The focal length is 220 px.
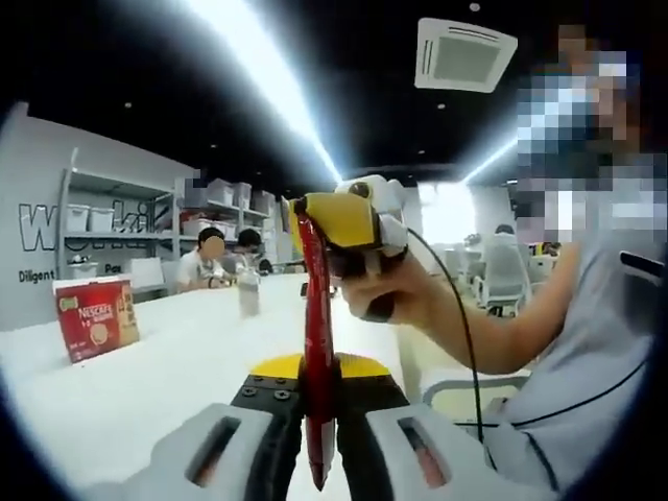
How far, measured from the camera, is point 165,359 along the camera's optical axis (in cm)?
33.0

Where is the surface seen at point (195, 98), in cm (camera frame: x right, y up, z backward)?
(-146.0, 172.0, -166.2)

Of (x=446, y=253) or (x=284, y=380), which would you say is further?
(x=446, y=253)

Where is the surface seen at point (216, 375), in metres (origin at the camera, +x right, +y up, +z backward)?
(-0.194, -0.214, -0.308)

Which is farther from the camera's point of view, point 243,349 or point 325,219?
point 243,349

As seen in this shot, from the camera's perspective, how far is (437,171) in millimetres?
4302

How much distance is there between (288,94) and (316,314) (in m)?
2.423

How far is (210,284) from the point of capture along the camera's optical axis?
55.76 inches

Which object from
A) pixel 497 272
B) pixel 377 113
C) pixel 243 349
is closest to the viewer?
pixel 243 349

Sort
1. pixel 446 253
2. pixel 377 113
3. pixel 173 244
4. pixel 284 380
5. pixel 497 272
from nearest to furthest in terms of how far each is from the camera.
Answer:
pixel 284 380 < pixel 497 272 < pixel 173 244 < pixel 377 113 < pixel 446 253

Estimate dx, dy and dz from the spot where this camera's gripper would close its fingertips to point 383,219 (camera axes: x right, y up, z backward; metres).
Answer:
(0.040, 0.073, -0.017)

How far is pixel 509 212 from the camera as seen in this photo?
407.1cm

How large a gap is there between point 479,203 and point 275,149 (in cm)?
474.2

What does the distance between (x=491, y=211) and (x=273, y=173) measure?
5.181 meters

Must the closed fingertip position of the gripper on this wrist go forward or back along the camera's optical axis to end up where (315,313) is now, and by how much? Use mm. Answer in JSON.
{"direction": "back", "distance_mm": 29}

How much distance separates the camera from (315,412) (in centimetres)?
7.7

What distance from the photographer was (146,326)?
516 mm

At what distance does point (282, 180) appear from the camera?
4.635 m

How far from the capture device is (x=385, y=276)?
0.195 metres

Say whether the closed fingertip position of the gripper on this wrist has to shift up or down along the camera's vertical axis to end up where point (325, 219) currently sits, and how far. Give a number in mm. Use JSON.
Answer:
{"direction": "up", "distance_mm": 67}

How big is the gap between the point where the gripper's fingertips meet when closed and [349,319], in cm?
51.4

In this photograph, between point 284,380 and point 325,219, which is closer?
point 284,380

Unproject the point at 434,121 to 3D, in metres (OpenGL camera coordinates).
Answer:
(1.580, 1.932, -2.522)

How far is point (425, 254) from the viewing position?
15.119 ft

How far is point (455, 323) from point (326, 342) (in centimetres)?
19.5

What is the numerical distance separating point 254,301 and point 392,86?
8.391ft

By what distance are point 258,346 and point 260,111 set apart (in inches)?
108.98
